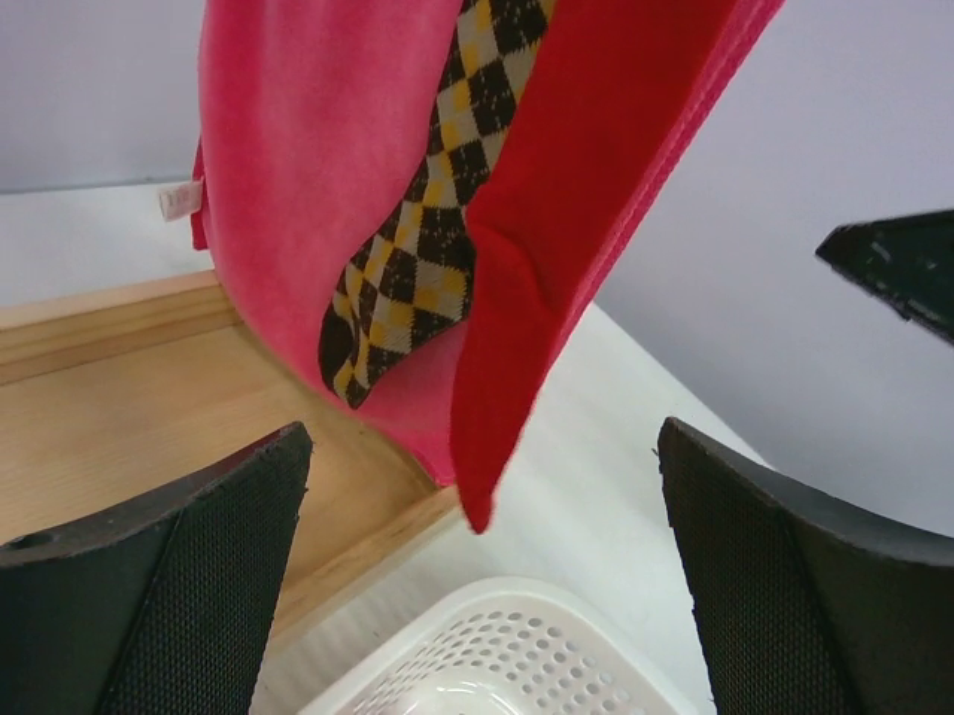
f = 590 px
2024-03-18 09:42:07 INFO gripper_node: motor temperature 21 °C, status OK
How far is the small white tag at (181,198) from me, looking through this camera?
Answer:
0.365 m
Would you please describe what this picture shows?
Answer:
Red and pink fabric with a black, grey and yellow checkered piece hangs above a wooden tray-like surface and a white perforated container, with dark gripper fingers at the edges of the view.
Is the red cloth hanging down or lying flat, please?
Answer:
Hanging down
How far left or right of the fingertips is the small white tag at (181,198)?
Answer:
left 0.189 m
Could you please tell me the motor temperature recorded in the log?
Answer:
The recorded motor temperature is 21 °C.
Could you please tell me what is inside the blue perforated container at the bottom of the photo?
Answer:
The perforated container is actually white, not blue, and no contents can be clearly seen in it.
